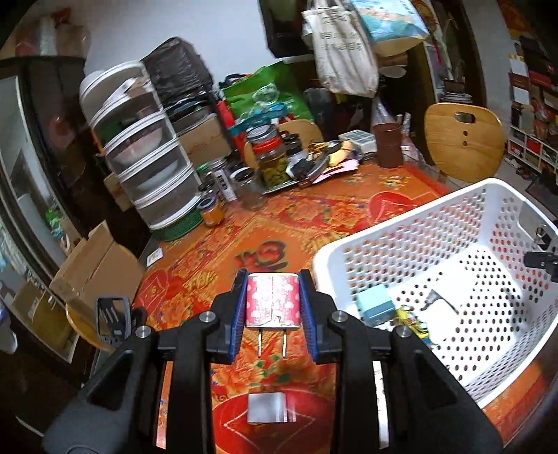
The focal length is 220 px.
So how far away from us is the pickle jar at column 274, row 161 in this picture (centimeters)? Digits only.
62.2
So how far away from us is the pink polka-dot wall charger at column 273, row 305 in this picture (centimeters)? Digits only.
10.0
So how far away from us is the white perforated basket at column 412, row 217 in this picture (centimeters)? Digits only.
21.5
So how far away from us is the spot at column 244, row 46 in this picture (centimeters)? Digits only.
107.7
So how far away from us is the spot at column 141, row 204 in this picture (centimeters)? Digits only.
59.6
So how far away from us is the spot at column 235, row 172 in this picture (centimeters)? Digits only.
64.5
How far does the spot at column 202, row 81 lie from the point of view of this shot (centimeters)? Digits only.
88.0
